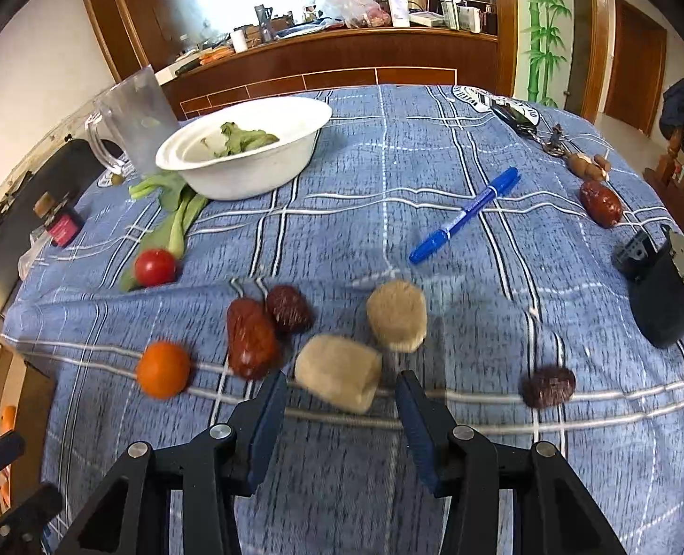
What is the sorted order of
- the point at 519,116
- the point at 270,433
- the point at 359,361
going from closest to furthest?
the point at 270,433 < the point at 359,361 < the point at 519,116

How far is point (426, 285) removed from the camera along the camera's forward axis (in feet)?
0.49

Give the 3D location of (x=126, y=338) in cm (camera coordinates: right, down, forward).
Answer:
(-15.4, 4.0, 16.0)

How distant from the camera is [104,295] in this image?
0.18 m

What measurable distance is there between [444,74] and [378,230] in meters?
0.66

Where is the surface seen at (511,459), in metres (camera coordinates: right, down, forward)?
(0.049, 0.051, 0.060)

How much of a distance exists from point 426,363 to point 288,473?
0.267ft

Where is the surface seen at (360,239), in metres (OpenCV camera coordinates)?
(0.011, -0.023, 0.176)

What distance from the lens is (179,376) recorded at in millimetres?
126

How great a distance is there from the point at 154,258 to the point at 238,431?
0.496 feet

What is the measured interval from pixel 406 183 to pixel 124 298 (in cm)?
23.5

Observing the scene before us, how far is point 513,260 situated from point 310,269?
0.12 metres

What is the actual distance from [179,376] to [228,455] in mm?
81

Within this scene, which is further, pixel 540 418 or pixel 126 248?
pixel 126 248

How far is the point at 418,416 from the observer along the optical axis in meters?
0.08

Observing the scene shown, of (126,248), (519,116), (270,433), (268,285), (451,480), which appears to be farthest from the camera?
(519,116)

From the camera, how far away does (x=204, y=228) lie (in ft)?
0.70

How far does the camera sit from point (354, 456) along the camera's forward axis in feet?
0.35

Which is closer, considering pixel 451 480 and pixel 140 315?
pixel 451 480

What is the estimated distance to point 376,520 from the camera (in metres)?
0.09

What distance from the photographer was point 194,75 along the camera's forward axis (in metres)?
0.71

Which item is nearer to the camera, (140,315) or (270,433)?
(270,433)

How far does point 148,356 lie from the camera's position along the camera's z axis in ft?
0.40
